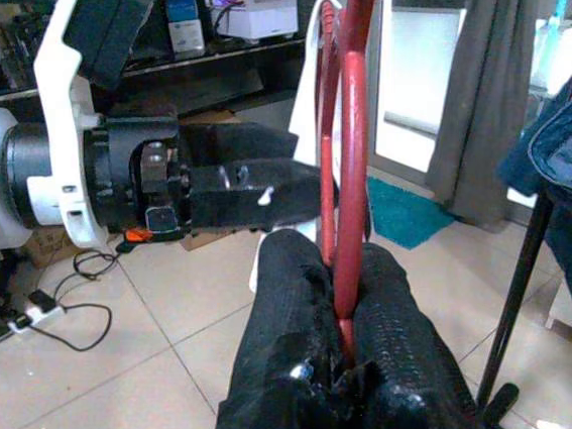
further back: the spot at pixel (438, 137) or the spot at pixel (553, 336): The spot at pixel (438, 137)
nearer the camera, the spot at pixel (98, 396) or the spot at pixel (373, 282): The spot at pixel (373, 282)
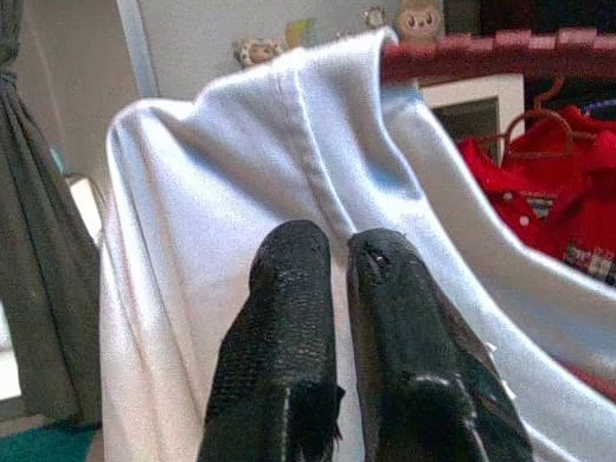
further back: the spot at pixel (482, 289) or the spot at pixel (167, 342): The spot at pixel (167, 342)
nearer the camera, the spot at pixel (17, 177) or the spot at pixel (340, 147): The spot at pixel (340, 147)
